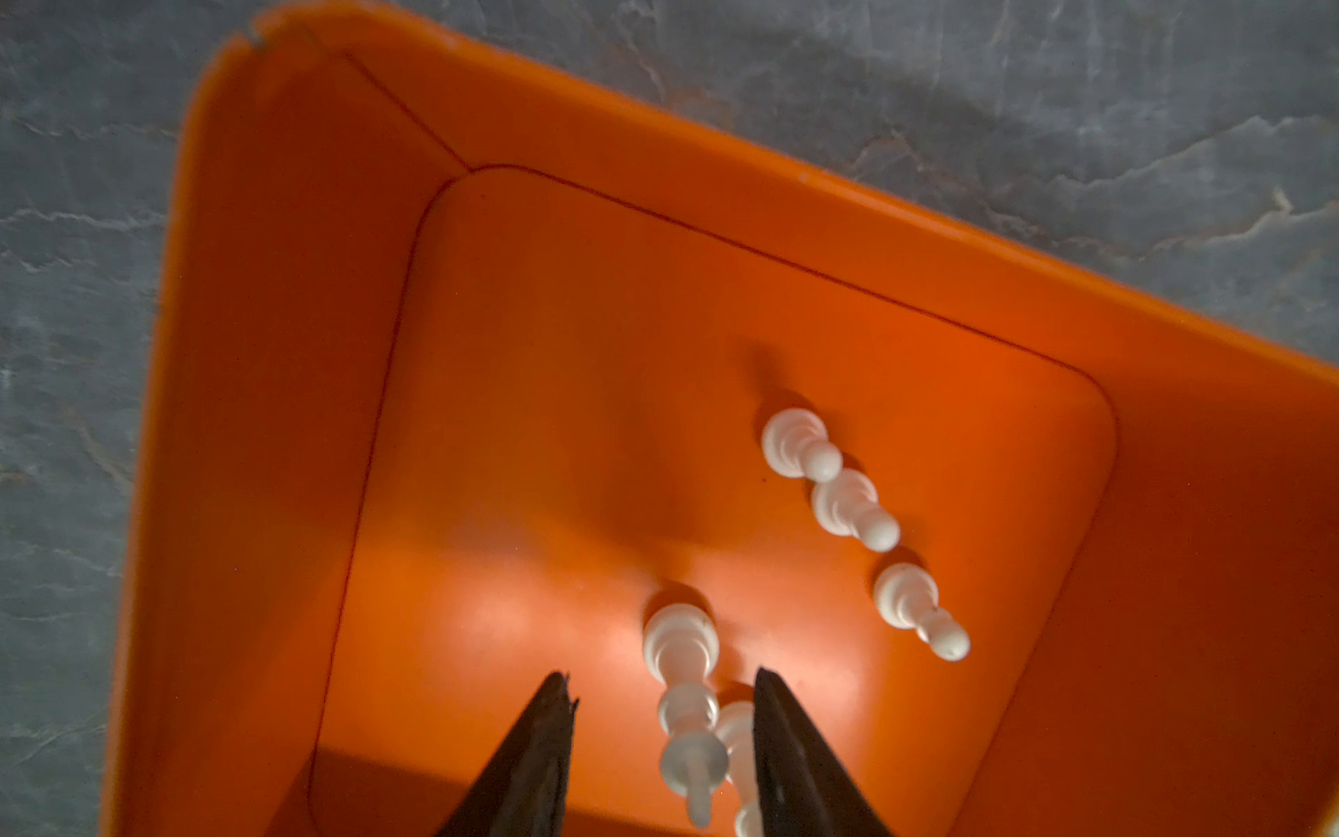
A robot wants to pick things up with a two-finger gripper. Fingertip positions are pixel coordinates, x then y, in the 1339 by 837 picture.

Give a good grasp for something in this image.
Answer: [[826, 620], [992, 571]]

